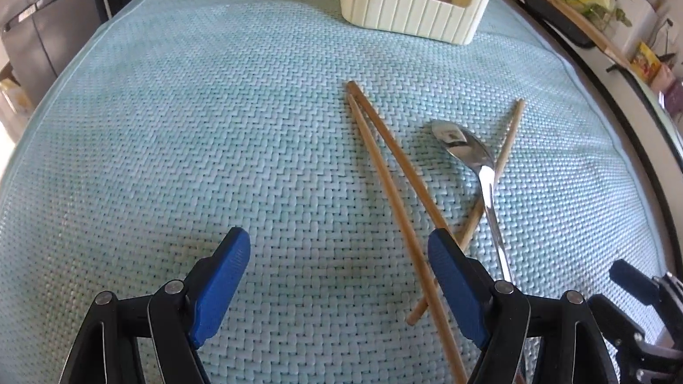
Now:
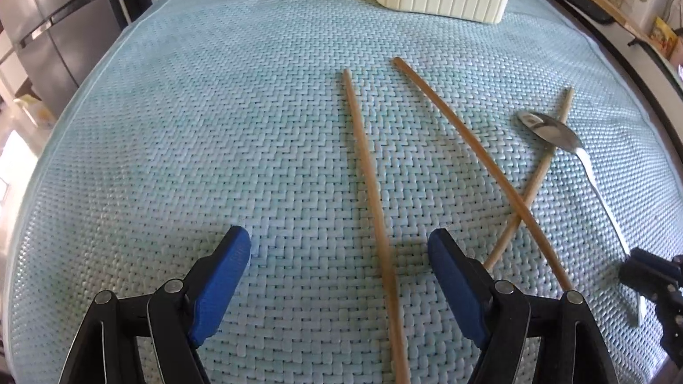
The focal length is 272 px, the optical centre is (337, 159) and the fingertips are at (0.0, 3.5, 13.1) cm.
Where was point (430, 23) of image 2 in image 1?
[394, 42]
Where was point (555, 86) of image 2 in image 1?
[519, 114]
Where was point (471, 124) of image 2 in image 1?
[416, 155]
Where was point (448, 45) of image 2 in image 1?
[407, 68]
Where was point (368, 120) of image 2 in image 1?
[308, 147]
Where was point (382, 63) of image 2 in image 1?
[334, 85]
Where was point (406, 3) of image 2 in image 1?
[371, 21]
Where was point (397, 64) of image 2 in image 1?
[349, 87]
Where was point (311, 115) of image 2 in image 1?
[254, 139]
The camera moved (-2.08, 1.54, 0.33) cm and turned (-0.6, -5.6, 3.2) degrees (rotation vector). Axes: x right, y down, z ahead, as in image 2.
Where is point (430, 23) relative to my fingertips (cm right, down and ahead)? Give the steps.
Match in image 1: (394, 42)
Lens distortion: too large to triangulate
Estimated depth ≈ 24.8 cm
Right of the camera ≈ 9.7 cm
Down from the camera ≈ -14.4 cm
Offset = (right, down, depth) − fingertips = (9.7, -14.4, 24.8) − (0.0, 3.5, 13.1) = (9.7, -17.9, 11.7) cm
Between the fingers? no
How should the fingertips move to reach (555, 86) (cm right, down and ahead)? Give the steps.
Match in image 1: (519, 114)
Lens distortion: too large to triangulate
Estimated depth ≈ 19.8 cm
Right of the camera ≈ 21.7 cm
Down from the camera ≈ -7.3 cm
Offset = (right, down, depth) − fingertips = (21.7, -7.3, 19.8) − (0.0, 3.5, 13.1) = (21.7, -10.8, 6.7) cm
Between the fingers? no
